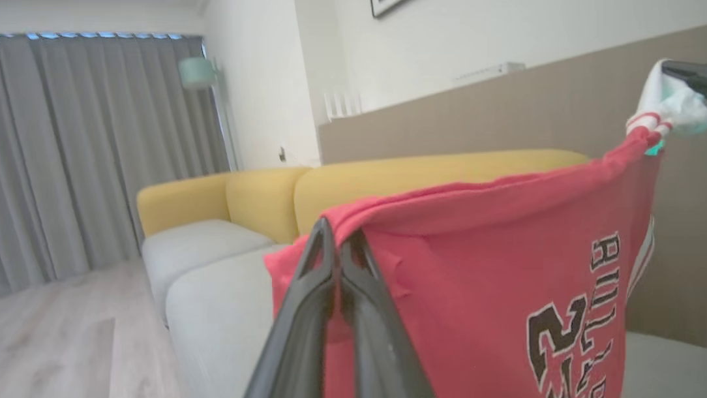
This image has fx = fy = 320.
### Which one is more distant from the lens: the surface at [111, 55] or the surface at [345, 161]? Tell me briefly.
My answer is the surface at [111, 55].

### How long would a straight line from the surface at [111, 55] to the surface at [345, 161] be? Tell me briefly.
Approximately 2.63 meters.

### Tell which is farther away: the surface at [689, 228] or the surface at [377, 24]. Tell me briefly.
The more distant is the surface at [377, 24].

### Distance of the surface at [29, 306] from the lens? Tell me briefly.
Estimated at 1.95 meters.

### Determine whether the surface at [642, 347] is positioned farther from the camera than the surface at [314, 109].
No.

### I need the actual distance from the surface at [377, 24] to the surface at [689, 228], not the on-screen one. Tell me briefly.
Somewhere around 1.40 meters.

